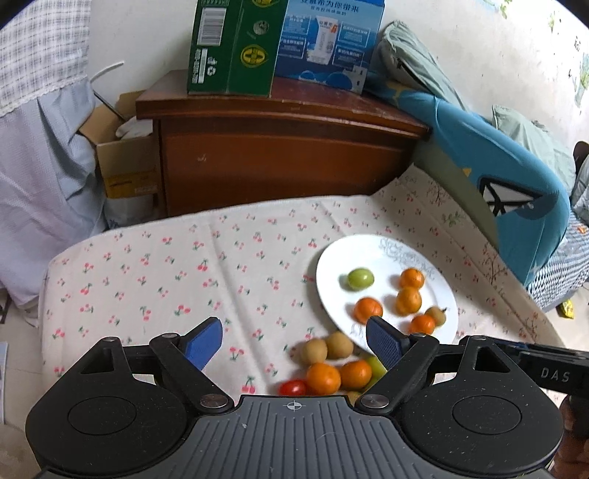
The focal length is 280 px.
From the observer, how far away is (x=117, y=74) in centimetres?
51.0

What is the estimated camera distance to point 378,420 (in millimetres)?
53

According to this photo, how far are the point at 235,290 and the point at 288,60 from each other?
0.529m

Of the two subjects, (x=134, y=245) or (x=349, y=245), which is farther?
(x=349, y=245)

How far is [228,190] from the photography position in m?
0.433

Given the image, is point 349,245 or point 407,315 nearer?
point 407,315

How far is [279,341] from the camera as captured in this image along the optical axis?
27.0 centimetres

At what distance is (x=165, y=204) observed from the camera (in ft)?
1.371

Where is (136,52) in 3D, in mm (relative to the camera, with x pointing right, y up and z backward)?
(-425, 539, -494)

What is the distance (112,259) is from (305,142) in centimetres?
32.8

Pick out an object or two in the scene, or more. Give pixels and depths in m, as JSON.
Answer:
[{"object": "plate", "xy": [372, 254], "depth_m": 0.386}]

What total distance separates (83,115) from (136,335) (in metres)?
0.474

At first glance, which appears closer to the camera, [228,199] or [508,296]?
[508,296]

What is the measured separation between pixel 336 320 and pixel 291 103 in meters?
0.289

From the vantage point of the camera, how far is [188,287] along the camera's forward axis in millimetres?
292

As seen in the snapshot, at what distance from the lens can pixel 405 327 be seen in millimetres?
305

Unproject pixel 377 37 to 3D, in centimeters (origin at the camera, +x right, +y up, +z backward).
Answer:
(17.8, 47.2, -44.0)

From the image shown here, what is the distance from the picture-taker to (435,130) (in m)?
0.420
